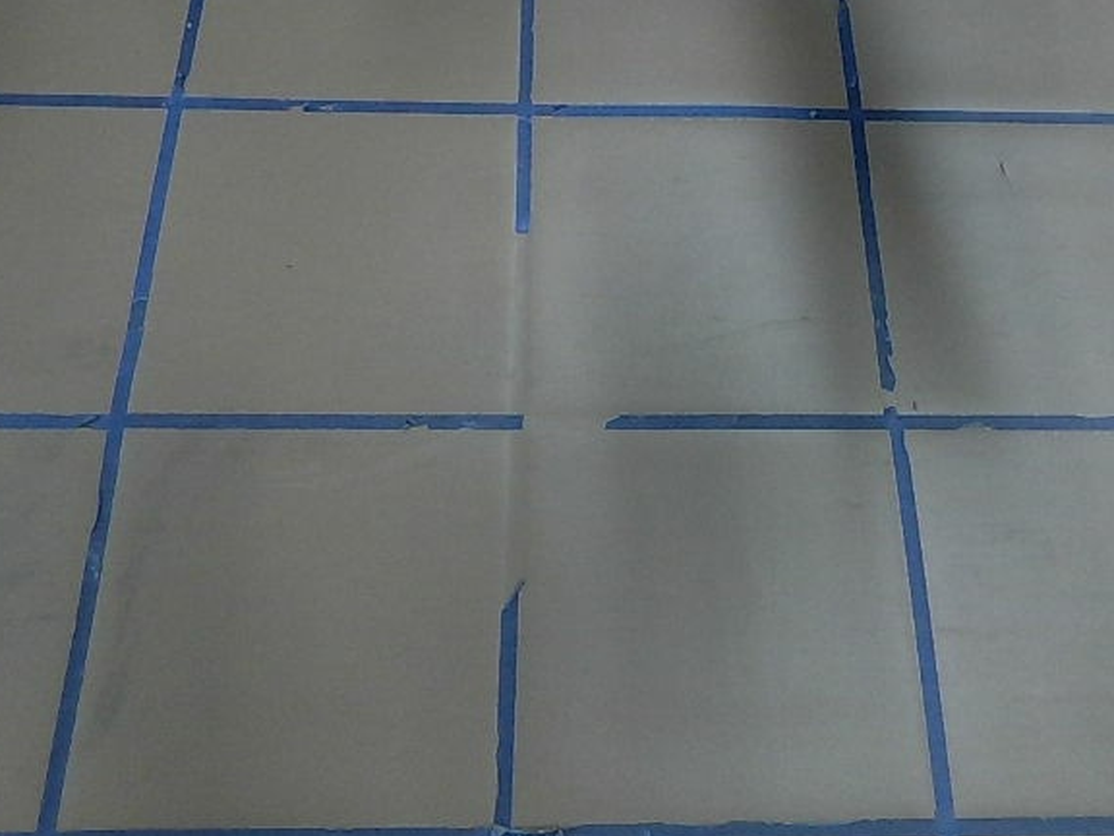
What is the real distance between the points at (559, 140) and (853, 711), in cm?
42.3
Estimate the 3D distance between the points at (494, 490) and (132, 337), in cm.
25.7
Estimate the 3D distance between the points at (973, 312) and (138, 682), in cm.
56.7
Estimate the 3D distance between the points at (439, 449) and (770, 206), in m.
0.28
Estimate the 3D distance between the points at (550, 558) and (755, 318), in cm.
21.0
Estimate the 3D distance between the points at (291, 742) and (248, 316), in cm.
27.0
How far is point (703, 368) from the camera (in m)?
0.87
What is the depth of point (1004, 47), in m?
1.02
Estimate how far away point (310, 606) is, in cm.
79.2
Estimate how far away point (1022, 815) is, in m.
0.75
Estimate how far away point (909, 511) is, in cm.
83.4
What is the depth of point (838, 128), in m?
0.98
